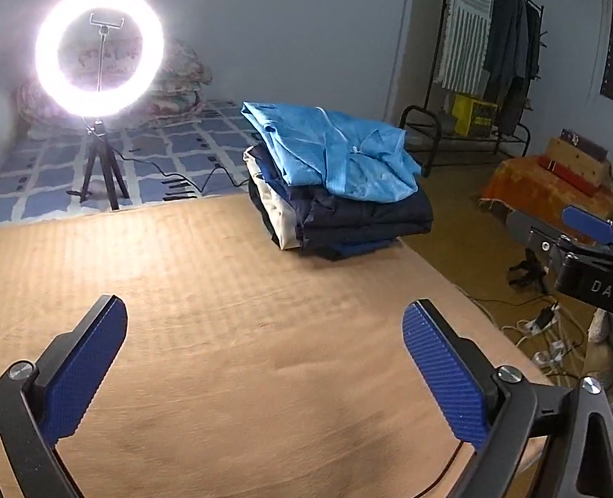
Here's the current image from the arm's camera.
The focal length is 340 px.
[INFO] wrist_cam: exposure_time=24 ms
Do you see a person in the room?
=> No, nobody is visible.
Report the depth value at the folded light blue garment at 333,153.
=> Around 59.3 cm
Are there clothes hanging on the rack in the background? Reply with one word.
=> Yes
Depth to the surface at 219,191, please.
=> Around 81.9 cm
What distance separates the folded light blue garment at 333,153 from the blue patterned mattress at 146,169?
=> Around 55.8 cm
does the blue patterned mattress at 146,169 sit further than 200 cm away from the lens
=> No
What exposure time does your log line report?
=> The log reports an exposure time of 24 ms.
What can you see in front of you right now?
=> A stack of folded clothes sits on a tan surface in a room with a lit ring light, a patterned bed covering and a clothes rack behind it, and gripper jaws with blue pads are in the foreground.
